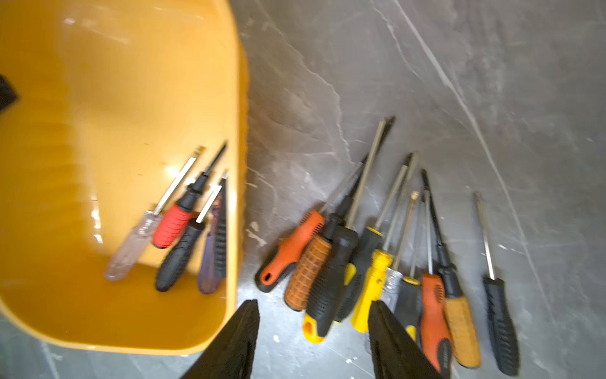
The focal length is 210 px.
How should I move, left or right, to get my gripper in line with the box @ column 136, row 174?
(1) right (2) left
2
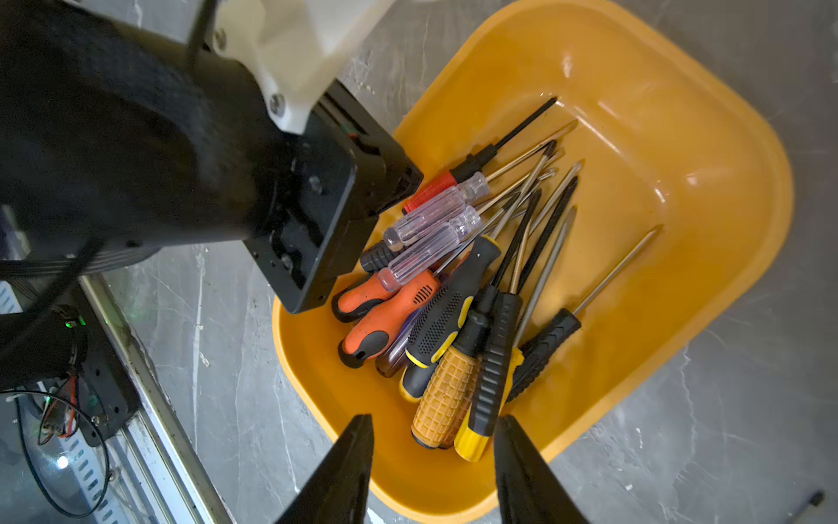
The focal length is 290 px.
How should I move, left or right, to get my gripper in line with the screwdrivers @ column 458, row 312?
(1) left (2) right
2
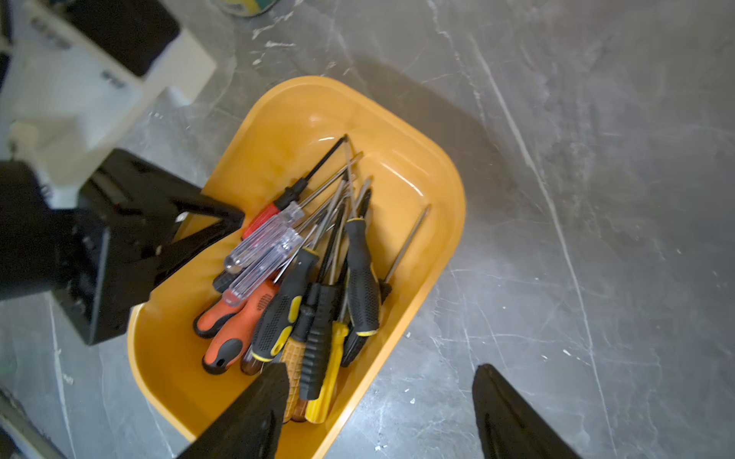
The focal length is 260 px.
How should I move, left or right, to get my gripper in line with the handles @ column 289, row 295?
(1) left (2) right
1
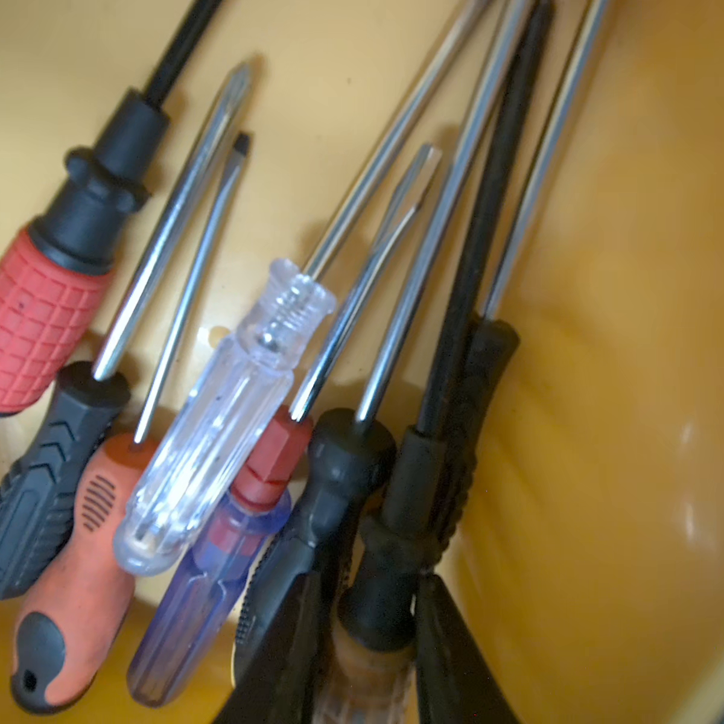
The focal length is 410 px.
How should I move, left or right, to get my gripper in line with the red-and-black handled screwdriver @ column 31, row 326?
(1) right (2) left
2
